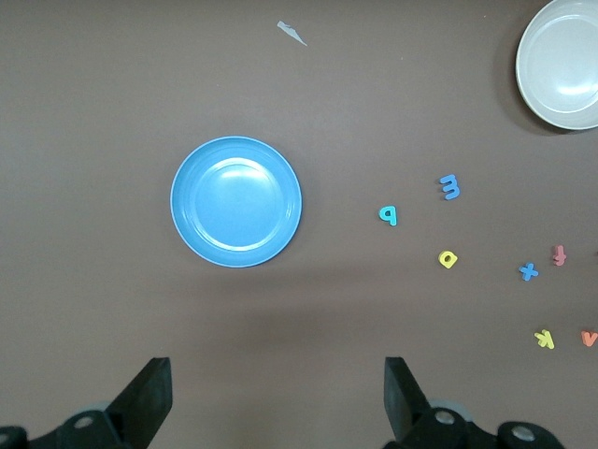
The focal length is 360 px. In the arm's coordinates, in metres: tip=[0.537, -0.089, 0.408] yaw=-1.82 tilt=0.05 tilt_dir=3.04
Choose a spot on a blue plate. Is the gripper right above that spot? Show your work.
Blue plate: pixel (236, 201)
Where the gripper would land: (293, 234)
Offset right in the image ≈ -0.086 m
Offset up in the image ≈ 0.051 m
Image right, in the arm's axes = (cos(yaw), sin(yaw)) = (cos(-1.82), sin(-1.82)) = (-0.247, -0.969)
Image up, in the arm's axes = (-sin(yaw), cos(yaw)) = (0.969, -0.247)
Move = offset right × image right + offset up × image up = -0.086 × (-0.247, -0.969) + 0.051 × (0.969, -0.247) = (0.071, 0.071) m
New position = tip + move = (0.537, -0.089) + (0.071, 0.071) = (0.608, -0.018) m
Length of the move = √(0.071² + 0.071²) = 0.100 m
Lined up (within 0.02 m)? 0.100 ≥ 0.02, so no
